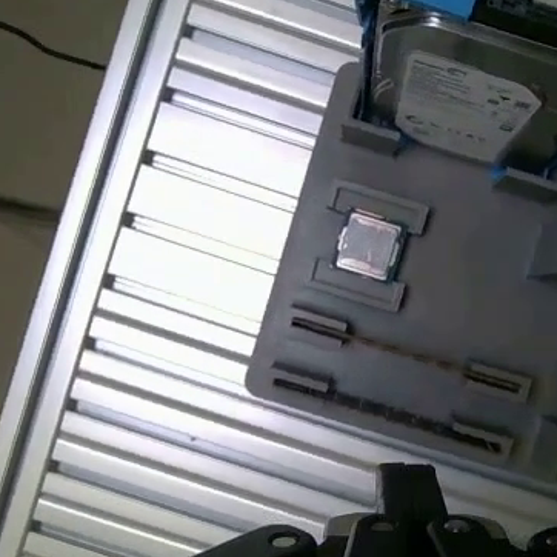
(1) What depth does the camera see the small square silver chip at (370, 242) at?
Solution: ~34.8 centimeters
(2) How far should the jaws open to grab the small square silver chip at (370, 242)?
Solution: ~3.6 centimeters
